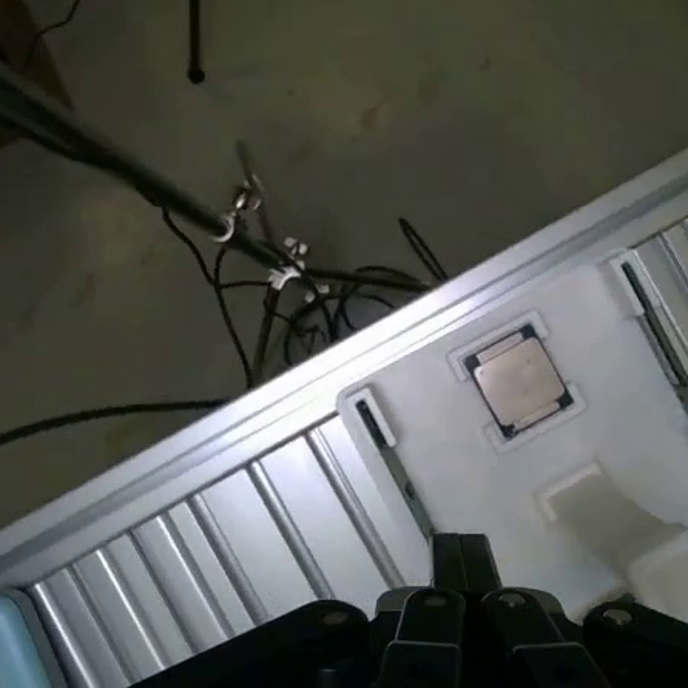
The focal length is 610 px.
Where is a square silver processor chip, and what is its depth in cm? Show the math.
Pixel: (514, 372)
Endpoints: (496, 341), (539, 420)
Apparent span = √((539 − 496)² + (420 − 341)²) = 90 px
Real span ≈ 5.0 cm
Depth = focal length × real span ÷ apparent span = 610 × 5.0 ÷ 90 = 33.9 cm
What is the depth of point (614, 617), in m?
0.10
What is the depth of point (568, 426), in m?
0.35
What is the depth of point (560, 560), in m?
0.35
